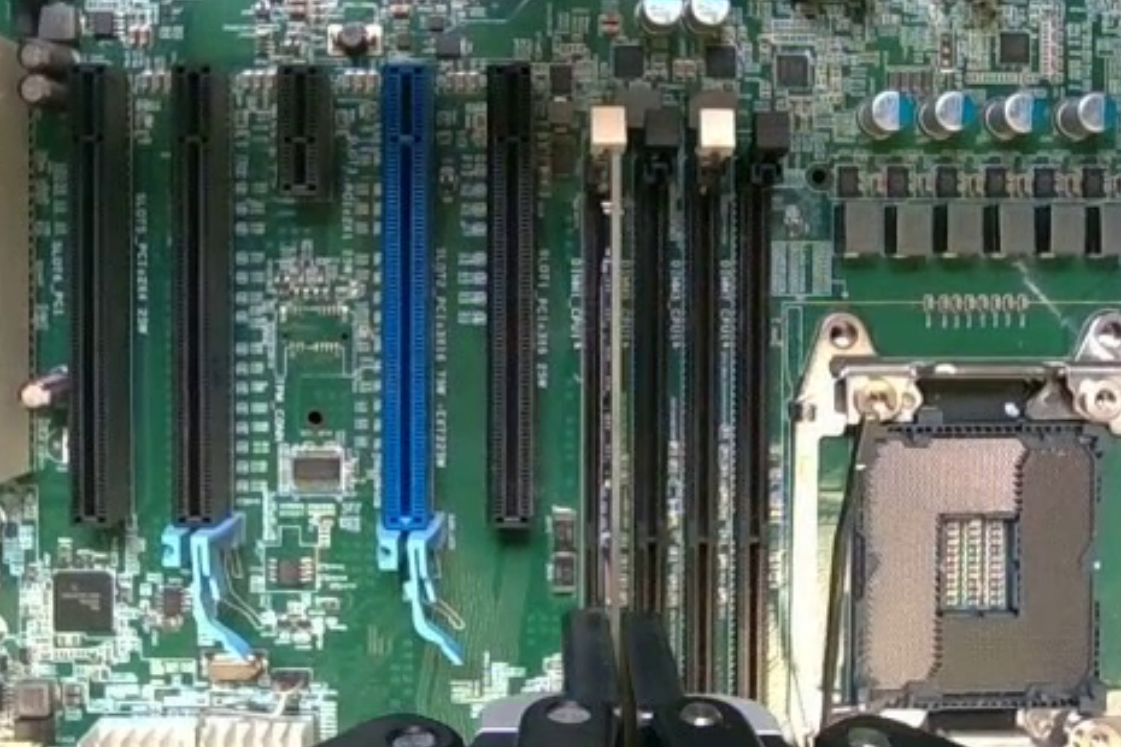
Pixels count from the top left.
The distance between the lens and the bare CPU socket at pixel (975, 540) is 0.194 meters.
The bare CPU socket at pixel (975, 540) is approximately 0.049 meters in width.
